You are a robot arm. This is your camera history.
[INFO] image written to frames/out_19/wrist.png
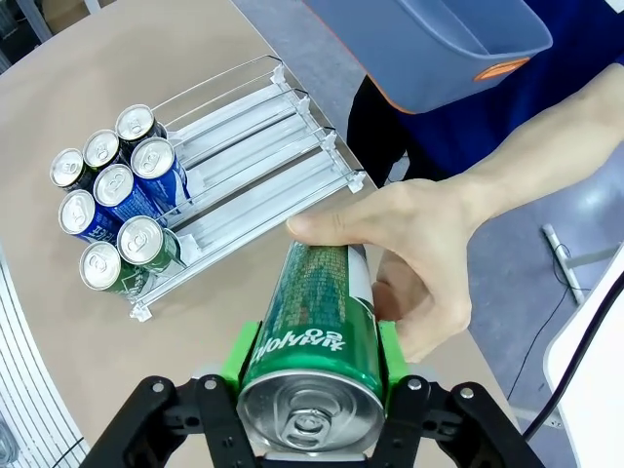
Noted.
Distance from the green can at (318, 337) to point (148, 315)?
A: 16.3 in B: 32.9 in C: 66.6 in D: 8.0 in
A
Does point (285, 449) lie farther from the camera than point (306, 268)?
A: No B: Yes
A
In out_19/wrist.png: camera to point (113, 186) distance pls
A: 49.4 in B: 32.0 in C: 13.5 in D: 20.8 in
C
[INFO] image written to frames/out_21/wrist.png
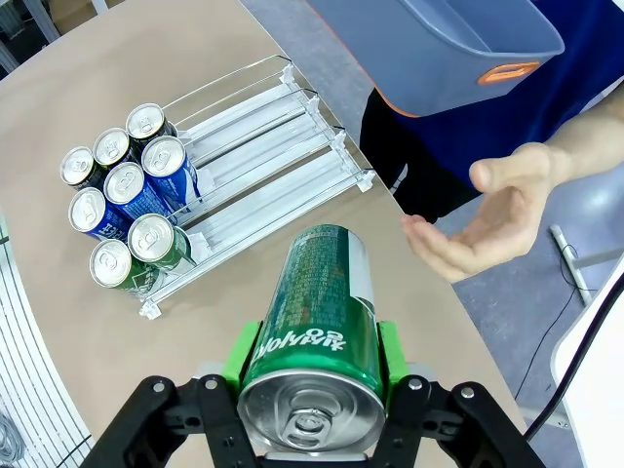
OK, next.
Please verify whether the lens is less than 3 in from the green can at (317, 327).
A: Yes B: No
B
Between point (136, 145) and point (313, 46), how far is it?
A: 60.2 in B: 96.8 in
A
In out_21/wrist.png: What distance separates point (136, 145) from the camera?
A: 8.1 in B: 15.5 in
B
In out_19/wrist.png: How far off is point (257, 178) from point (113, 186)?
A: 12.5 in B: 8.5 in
B
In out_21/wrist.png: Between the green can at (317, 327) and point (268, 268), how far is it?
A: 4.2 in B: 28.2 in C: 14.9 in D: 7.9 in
C
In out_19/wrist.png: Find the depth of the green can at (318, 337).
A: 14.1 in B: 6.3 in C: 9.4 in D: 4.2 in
D
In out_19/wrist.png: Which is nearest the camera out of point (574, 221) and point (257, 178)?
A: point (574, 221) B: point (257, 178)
B
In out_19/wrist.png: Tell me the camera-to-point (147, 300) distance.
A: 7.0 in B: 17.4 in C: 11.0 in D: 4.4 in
B
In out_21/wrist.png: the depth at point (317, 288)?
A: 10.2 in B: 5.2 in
B
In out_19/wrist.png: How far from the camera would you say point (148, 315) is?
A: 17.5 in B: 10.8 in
A
